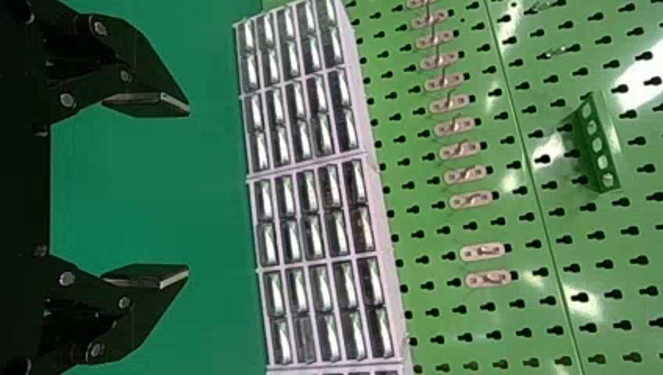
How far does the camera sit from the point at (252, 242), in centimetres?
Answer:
That's 60.2 centimetres.
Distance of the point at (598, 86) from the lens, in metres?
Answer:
Close to 0.613 metres.
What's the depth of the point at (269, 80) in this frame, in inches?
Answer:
I'd estimate 25.3 inches.
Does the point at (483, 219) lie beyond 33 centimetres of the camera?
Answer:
Yep.
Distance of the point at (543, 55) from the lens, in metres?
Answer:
0.649 metres or so.
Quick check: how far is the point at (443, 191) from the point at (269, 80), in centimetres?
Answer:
Estimated: 40.0 centimetres.
